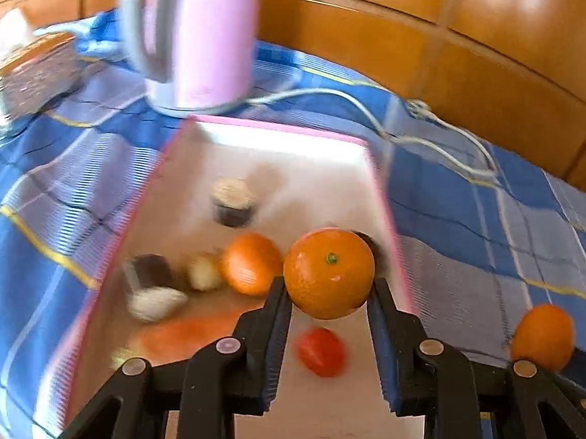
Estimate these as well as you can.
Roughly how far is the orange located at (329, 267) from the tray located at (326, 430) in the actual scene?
It's about 11.3 cm.
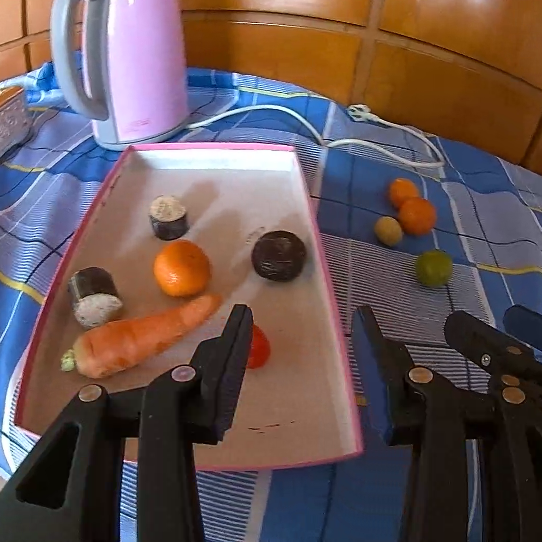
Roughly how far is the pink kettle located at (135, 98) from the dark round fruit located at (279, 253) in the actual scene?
It's about 26.5 cm.
